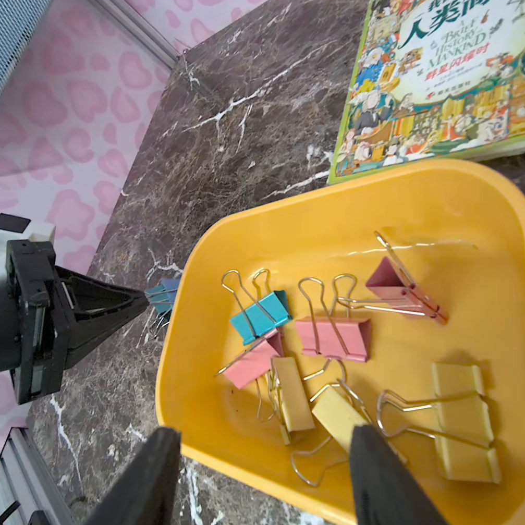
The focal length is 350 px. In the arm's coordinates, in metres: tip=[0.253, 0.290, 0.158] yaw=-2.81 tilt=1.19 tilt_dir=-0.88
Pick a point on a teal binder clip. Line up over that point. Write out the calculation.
Teal binder clip: pixel (268, 315)
Spot straight below the gripper: (437, 473)
Gap right in the picture ≈ -0.100 m
Gap up in the picture ≈ 0.106 m
Picture right, in the arm's axes = (cos(yaw), sin(yaw)) = (cos(-2.81), sin(-2.81)) = (-0.946, -0.326)
Picture up, in the arm's axes = (-sin(yaw), cos(yaw)) = (0.326, -0.946)
Move = gap right × picture right + gap up × picture up = -0.100 × (-0.946, -0.326) + 0.106 × (0.326, -0.946) = (0.129, -0.068) m
Goal = tip + move = (0.253, 0.290) + (0.129, -0.068) = (0.382, 0.222) m
Length of the move = √(0.129² + (-0.068)²) = 0.146 m
Lined up before the move (within 0.02 m)? 0.146 ≥ 0.02, so no
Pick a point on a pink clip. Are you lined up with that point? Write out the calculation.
Pink clip: pixel (354, 330)
Spot straight below the gripper: (437, 473)
Gap right in the picture ≈ -0.027 m
Gap up in the picture ≈ 0.075 m
Picture right, in the arm's axes = (cos(yaw), sin(yaw)) = (cos(-2.81), sin(-2.81)) = (-0.946, -0.326)
Picture up, in the arm's axes = (-sin(yaw), cos(yaw)) = (0.326, -0.946)
Move = gap right × picture right + gap up × picture up = -0.027 × (-0.946, -0.326) + 0.075 × (0.326, -0.946) = (0.050, -0.062) m
Goal = tip + move = (0.253, 0.290) + (0.050, -0.062) = (0.303, 0.228) m
Length of the move = √(0.050² + (-0.062)²) = 0.080 m
Lined up (within 0.02 m)? 0.080 ≥ 0.02, so no
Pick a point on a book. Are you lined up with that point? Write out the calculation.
Book: pixel (490, 71)
Spot straight below the gripper: (437, 473)
Gap right in the picture ≈ 0.100 m
Gap up in the picture ≈ 0.222 m
Picture right, in the arm's axes = (cos(yaw), sin(yaw)) = (cos(-2.81), sin(-2.81)) = (-0.946, -0.326)
Picture up, in the arm's axes = (-sin(yaw), cos(yaw)) = (0.326, -0.946)
Move = gap right × picture right + gap up × picture up = 0.100 × (-0.946, -0.326) + 0.222 × (0.326, -0.946) = (-0.022, -0.243) m
Goal = tip + move = (0.253, 0.290) + (-0.022, -0.243) = (0.231, 0.047) m
Length of the move = √((-0.022)² + (-0.243)²) = 0.244 m
Lined up (within 0.02 m)? 0.244 ≥ 0.02, so no
